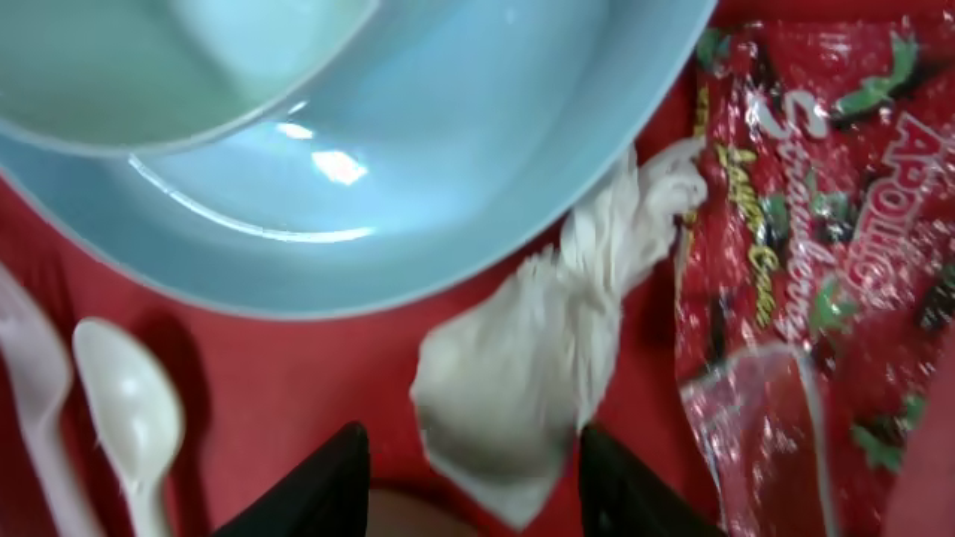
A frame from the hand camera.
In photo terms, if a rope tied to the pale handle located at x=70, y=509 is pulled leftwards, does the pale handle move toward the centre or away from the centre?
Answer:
away from the centre
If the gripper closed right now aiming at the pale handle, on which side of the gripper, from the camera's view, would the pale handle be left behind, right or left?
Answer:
left
